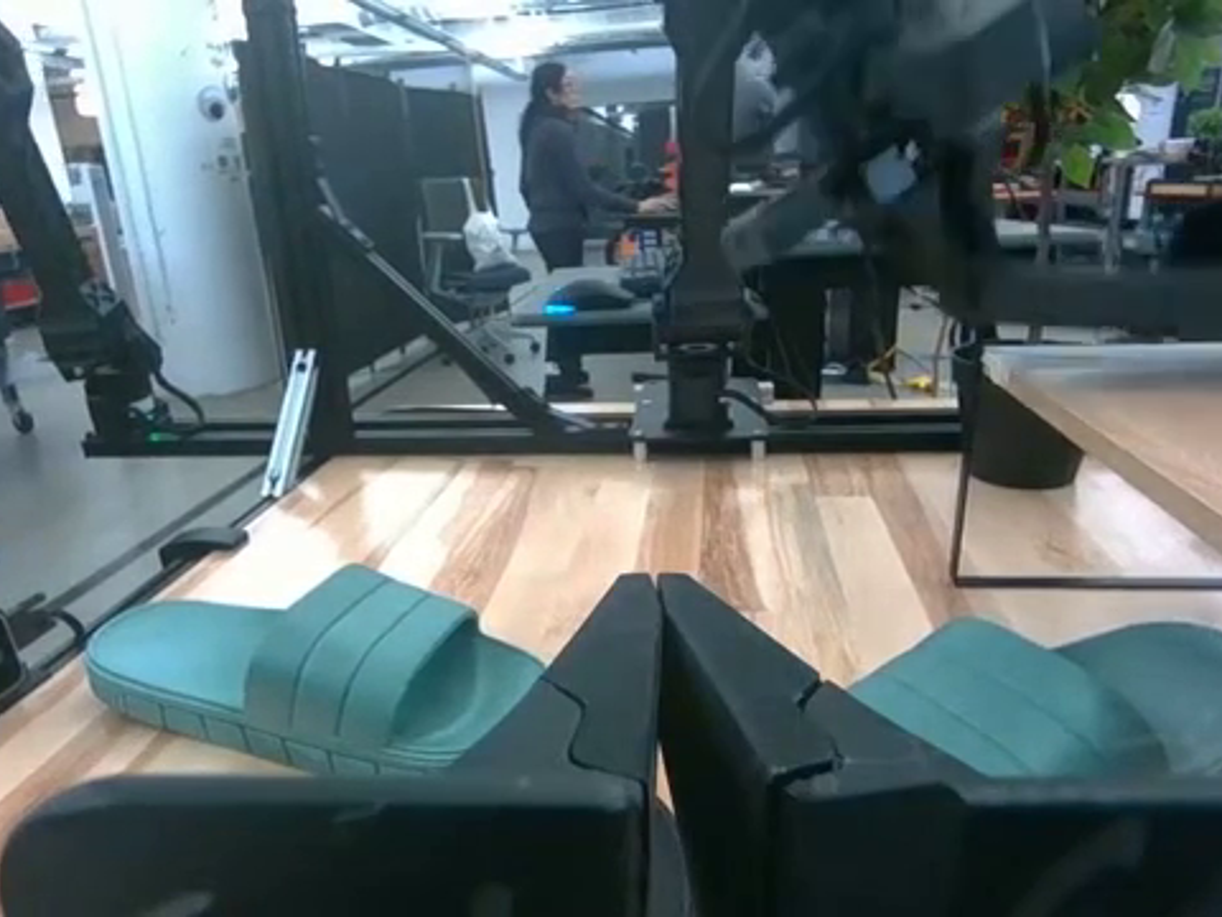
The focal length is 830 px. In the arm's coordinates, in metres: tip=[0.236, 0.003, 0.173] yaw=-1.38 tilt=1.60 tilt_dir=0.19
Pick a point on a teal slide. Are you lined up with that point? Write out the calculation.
Teal slide: pixel (355, 683)
Going straight down, the gripper lands: below the image
Gap right in the image ≈ -0.110 m
Gap up in the image ≈ 0.214 m
Image right, in the arm's axes = (cos(yaw), sin(yaw)) = (cos(-1.38), sin(-1.38)) = (0.190, -0.982)
Image up, in the arm's axes = (-sin(yaw), cos(yaw)) = (0.982, 0.190)
Move = gap right × image right + gap up × image up = -0.110 × (0.190, -0.982) + 0.214 × (0.982, 0.190) = (0.189, 0.149) m
Goal = tip + move = (0.236, 0.003) + (0.189, 0.149) = (0.425, 0.152) m
Length of the move = √(0.189² + 0.149²) = 0.241 m
Lined up (within 0.02 m)? 0.241 ≥ 0.02, so no
